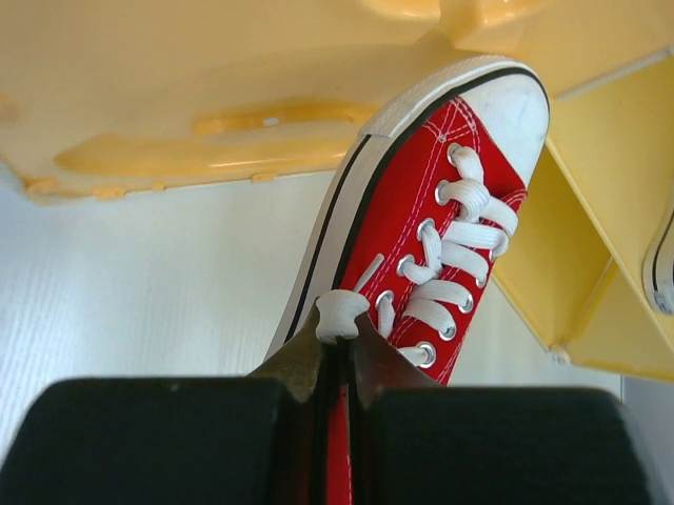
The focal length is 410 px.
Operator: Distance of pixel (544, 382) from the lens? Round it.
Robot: Around 56 centimetres.
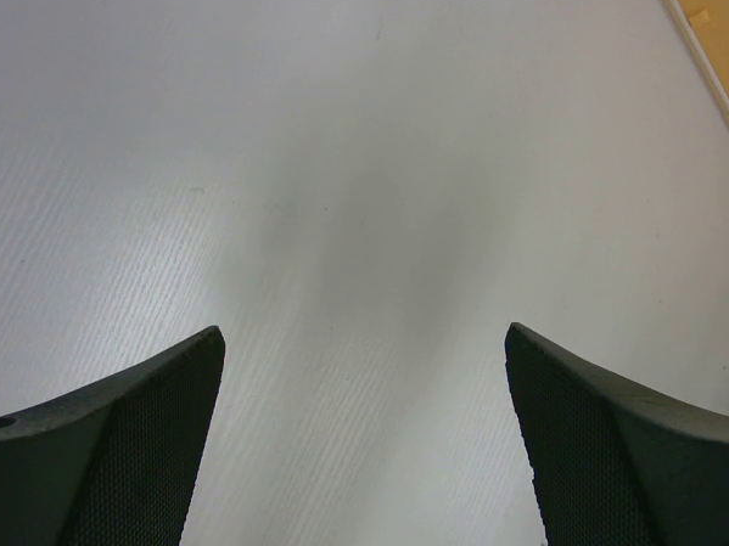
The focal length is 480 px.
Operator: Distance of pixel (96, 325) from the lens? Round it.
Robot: Around 28 centimetres.
